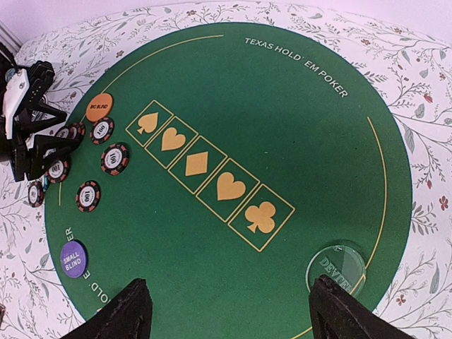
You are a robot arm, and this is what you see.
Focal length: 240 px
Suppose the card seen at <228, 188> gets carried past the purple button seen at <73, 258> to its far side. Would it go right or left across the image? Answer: Left.
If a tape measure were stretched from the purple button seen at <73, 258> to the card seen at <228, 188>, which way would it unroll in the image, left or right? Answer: Right.
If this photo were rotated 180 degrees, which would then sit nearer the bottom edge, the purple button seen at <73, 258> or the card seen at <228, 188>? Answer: The card.
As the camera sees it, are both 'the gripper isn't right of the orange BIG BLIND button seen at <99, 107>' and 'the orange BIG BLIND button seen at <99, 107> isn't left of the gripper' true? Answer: No.
